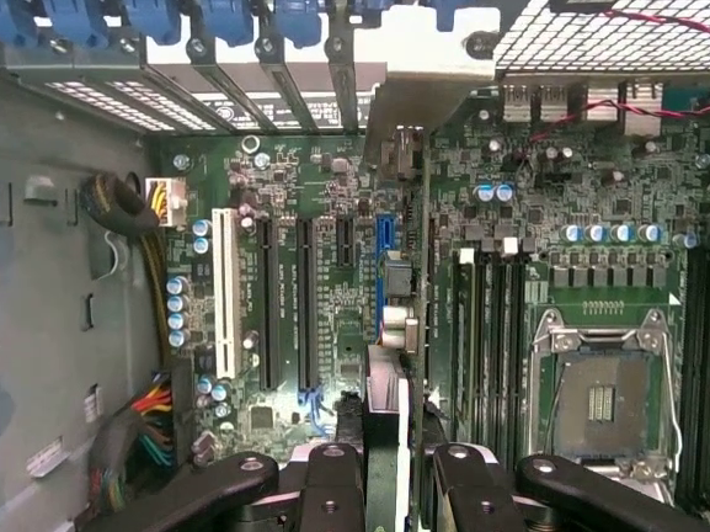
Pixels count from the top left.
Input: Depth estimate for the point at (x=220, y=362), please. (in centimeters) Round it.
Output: 25 centimeters
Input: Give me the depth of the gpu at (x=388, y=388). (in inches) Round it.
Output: 5 inches
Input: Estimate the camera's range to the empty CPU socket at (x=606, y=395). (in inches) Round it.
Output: 10 inches
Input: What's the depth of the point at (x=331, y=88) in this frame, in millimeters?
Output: 171 millimeters
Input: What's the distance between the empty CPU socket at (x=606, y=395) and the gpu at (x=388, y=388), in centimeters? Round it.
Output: 18 centimeters
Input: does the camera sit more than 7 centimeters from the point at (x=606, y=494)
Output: Yes
